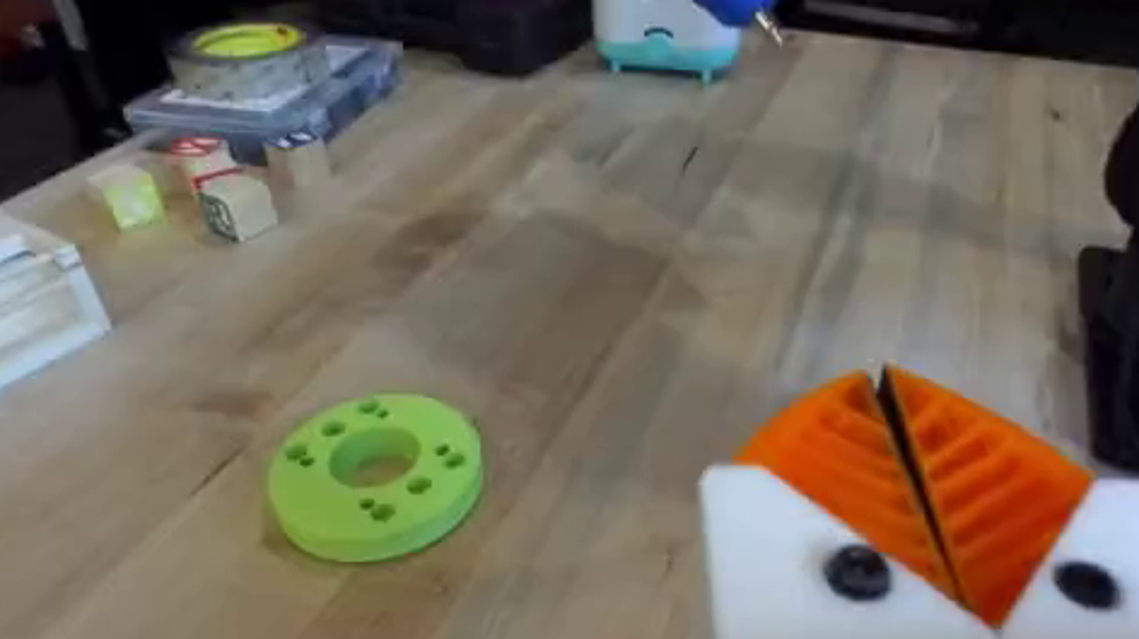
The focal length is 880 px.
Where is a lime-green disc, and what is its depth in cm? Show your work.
Location: (375, 478)
Edges: (270, 504), (481, 452)
Apparent size = √((481 − 270)² + (504 − 452)²) = 217 px
True size ≈ 8.7 cm
Depth = focal length × true size / apparent size = 880 × 8.7 / 217 = 35.3 cm
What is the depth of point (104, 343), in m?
0.47
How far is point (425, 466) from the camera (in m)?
0.38
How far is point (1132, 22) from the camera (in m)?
1.72
